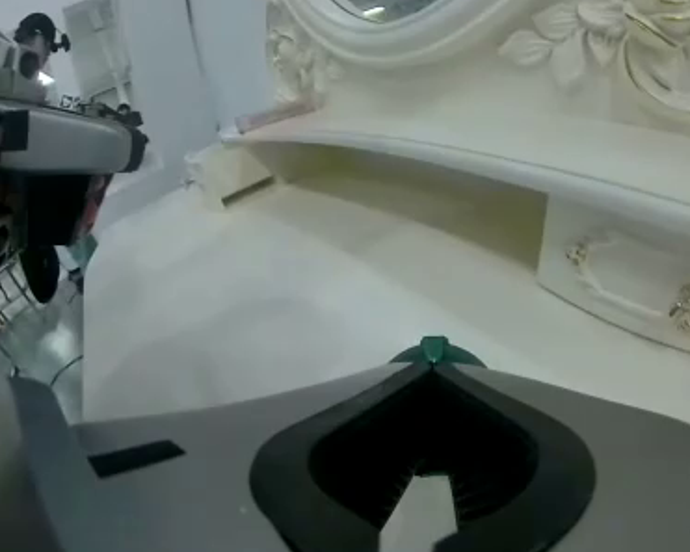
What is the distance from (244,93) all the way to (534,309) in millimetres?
888

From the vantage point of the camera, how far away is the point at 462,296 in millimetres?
174

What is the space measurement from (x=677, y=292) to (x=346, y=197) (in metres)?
0.322

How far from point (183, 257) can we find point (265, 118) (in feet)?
0.714

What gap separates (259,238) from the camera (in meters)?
0.319

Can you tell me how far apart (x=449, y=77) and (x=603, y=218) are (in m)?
0.213

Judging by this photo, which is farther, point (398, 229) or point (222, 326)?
point (398, 229)

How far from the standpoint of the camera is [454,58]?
19.9 centimetres

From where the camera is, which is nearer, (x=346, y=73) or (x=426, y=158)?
(x=426, y=158)

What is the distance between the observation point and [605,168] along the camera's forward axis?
0.282ft

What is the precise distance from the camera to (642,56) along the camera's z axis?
78mm

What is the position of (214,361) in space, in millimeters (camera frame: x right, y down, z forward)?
(-91, 60, 202)

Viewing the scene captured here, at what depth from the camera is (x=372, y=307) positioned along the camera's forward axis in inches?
7.66

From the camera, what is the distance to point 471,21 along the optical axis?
16.0cm

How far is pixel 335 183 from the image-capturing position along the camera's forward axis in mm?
381

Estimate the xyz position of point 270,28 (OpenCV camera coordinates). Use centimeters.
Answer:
(-16.9, -42.6, 40.9)

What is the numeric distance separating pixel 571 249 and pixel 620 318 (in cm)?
4.9

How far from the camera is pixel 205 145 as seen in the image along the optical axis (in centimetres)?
104.6

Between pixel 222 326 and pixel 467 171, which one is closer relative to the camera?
pixel 467 171

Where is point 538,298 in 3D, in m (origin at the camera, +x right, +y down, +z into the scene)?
(0.119, 0.019, 0.149)

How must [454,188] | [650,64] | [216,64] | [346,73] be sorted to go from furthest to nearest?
[216,64] → [346,73] → [454,188] → [650,64]

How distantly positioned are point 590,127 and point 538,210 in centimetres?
9.2

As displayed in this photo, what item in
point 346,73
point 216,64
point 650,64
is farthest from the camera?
point 216,64
